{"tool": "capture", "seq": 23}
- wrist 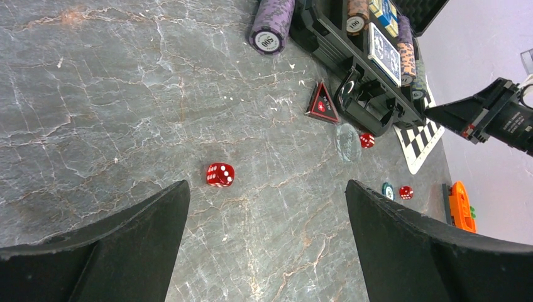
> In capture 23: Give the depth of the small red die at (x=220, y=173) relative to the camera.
About 22.6 centimetres.
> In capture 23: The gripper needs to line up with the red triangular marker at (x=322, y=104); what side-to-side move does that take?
Right by 7.2 centimetres.
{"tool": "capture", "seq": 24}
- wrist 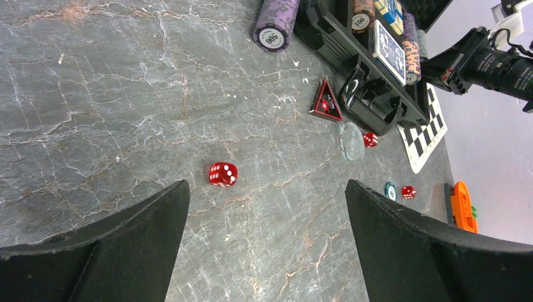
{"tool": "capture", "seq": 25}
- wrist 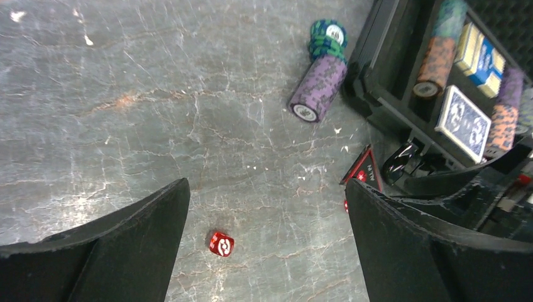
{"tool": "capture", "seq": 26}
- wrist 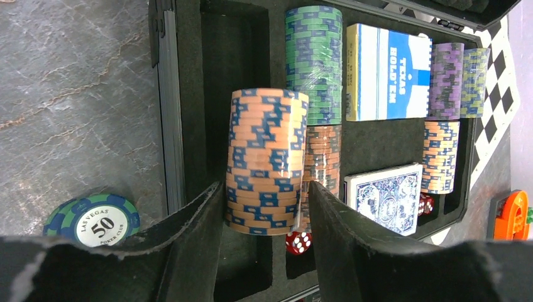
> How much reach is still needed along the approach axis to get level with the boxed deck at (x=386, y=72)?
About 9.0 centimetres.
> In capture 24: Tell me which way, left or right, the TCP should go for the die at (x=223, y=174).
Left.
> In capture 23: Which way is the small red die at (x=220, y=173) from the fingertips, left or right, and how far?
Left by 4.0 centimetres.
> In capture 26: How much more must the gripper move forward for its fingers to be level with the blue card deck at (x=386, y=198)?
About 3.0 centimetres.
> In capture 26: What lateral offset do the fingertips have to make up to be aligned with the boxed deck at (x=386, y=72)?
Right by 8.8 centimetres.
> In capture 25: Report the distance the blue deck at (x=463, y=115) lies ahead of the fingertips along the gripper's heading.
About 17.5 centimetres.
